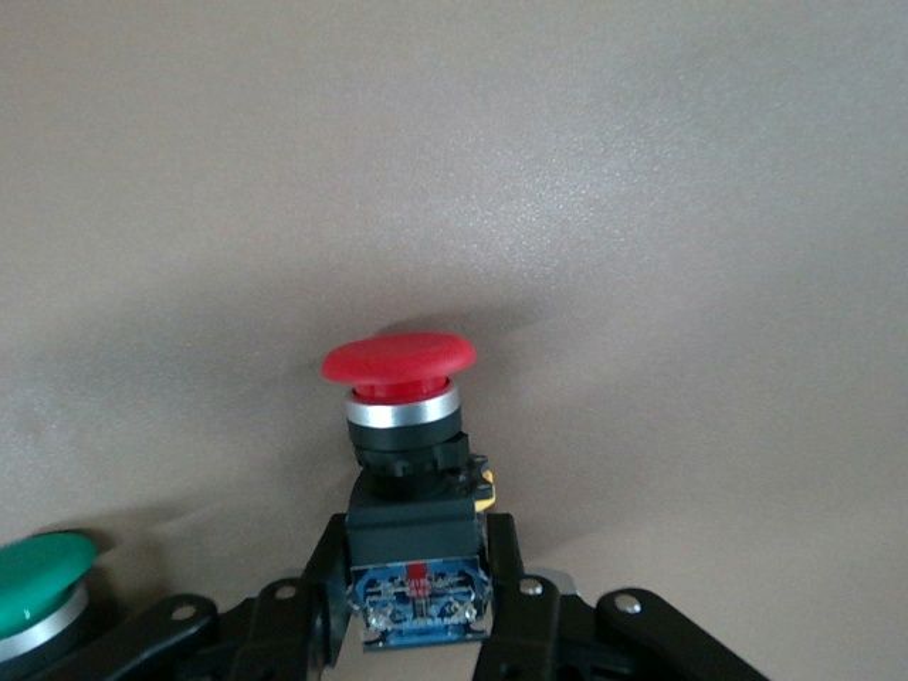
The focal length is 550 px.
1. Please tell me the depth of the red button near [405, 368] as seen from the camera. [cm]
13.8cm.
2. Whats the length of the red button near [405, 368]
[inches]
1.6in.
